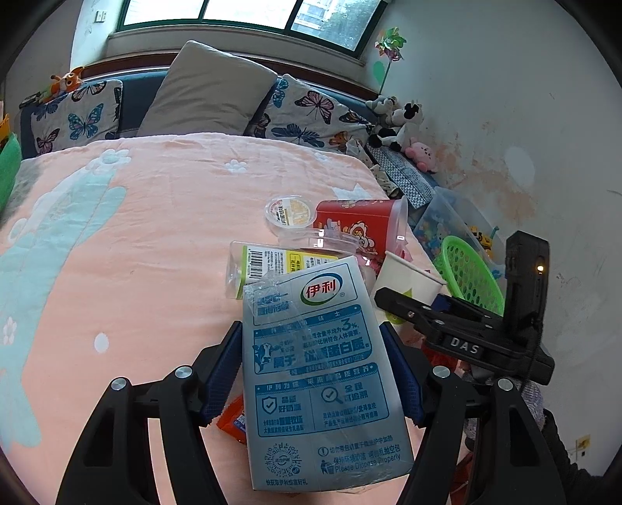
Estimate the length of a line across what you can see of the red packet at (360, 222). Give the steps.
Physical size ≈ 6.3 cm
Opposite edges: (360, 200), (362, 250)
Size in pixels = √((362 - 360)² + (250 - 200)²) = 50 px
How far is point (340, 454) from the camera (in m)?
0.063
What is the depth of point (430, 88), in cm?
101.9
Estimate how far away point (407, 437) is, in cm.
6.1
